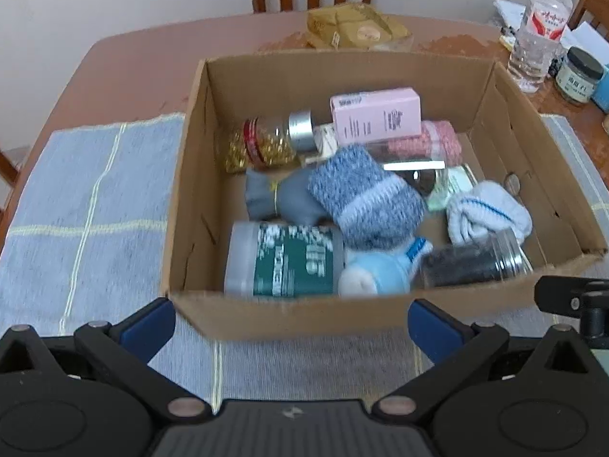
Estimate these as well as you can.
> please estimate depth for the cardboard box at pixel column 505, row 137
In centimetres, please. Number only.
28.2
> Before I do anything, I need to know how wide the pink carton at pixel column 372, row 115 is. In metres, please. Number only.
0.042
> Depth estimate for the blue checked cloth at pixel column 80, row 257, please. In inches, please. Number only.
11.0
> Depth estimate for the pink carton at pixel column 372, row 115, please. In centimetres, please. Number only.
28.3
